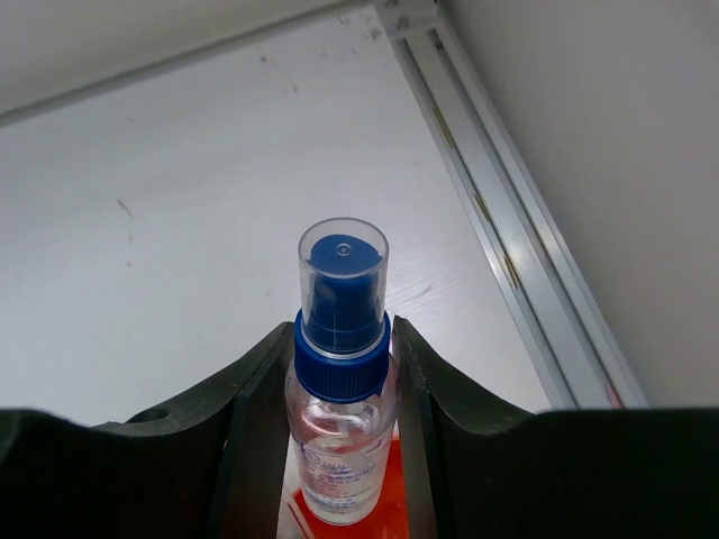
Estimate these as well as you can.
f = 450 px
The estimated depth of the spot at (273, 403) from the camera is 10.3 centimeters.
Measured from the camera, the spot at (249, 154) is 36.9 centimeters away.
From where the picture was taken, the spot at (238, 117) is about 38.1 centimeters away.
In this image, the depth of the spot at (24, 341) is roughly 33.8 centimeters.
